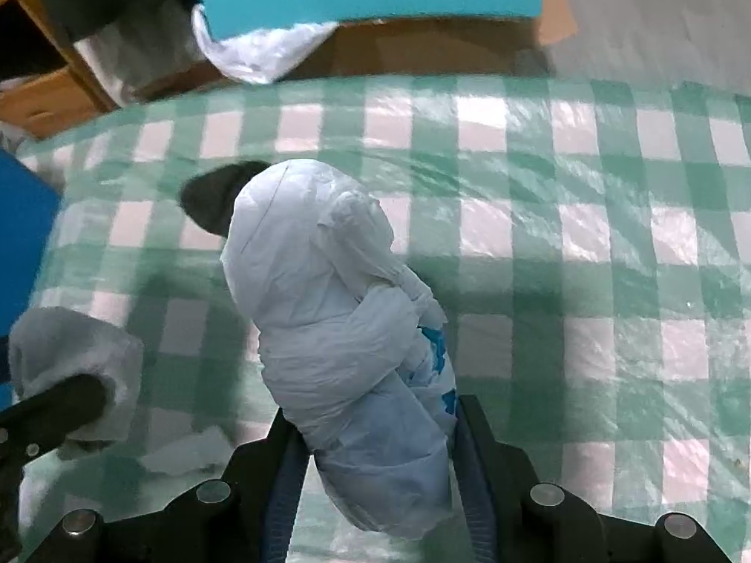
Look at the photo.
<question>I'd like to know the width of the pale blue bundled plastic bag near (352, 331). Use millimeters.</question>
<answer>I'd put it at 45 mm.</answer>
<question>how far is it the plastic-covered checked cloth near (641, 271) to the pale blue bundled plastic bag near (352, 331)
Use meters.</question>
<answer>That's roughly 0.216 m.</answer>
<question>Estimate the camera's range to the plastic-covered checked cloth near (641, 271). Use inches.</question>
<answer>The plastic-covered checked cloth near (641, 271) sits about 9.4 in away.</answer>
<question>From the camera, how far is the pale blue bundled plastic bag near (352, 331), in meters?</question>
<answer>Maybe 0.092 m.</answer>
